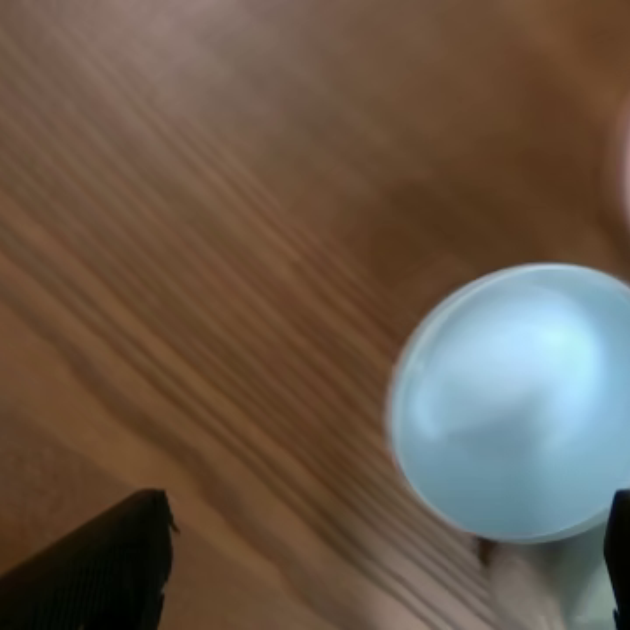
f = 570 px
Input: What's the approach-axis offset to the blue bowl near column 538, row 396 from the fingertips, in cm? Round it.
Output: Approx. 16 centimetres.
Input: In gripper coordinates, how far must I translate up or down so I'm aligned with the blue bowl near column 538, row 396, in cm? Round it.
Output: The gripper should go 8 centimetres down.
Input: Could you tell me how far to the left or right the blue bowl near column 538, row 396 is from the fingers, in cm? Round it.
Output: About 7 centimetres right.
